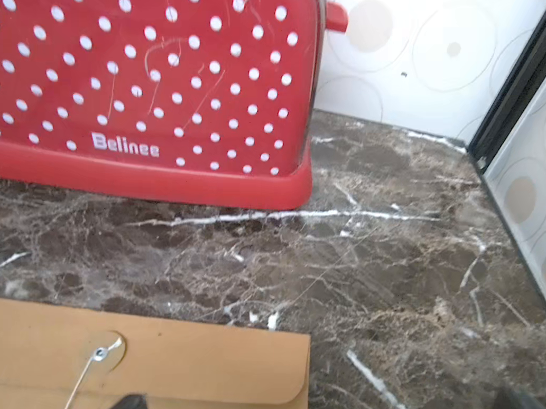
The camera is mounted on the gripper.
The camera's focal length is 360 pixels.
the point at 249,181 depth (from camera) (cm) = 28.1
the point at 358,189 depth (from camera) (cm) = 35.2
the point at 521,214 depth (from camera) (cm) = 40.9
the point at 395,282 depth (from camera) (cm) = 27.7
the point at 208,285 depth (from camera) (cm) = 25.8
the point at 402,293 depth (from camera) (cm) = 27.0
camera range to the point at 448,104 (cm) = 46.5
dist the point at 208,285 to the point at 249,181 (cm) = 7.8
